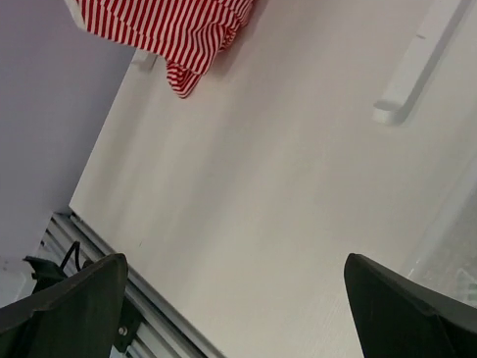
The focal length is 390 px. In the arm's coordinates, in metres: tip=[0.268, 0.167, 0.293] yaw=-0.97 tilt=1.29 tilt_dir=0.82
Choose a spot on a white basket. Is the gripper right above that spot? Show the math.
White basket: pixel (469, 222)
Spot straight below the gripper: (420, 307)
Gap right in the image ≈ 0.054 m
Gap up in the image ≈ 0.072 m
Image right, in the arm's axes = (cos(yaw), sin(yaw)) = (cos(-0.97), sin(-0.97)) = (0.565, -0.825)
Image up, in the arm's axes = (-sin(yaw), cos(yaw)) = (0.825, 0.565)
Move = gap right · image right + gap up · image up = 0.054 · (0.565, -0.825) + 0.072 · (0.825, 0.565) = (0.090, -0.004) m
Target = tip + move = (0.268, 0.167) + (0.090, -0.004) = (0.358, 0.163) m
Length of the move = √(0.090² + (-0.004)²) = 0.090 m
Lined up (within 0.02 m)? 0.090 ≥ 0.02, so no
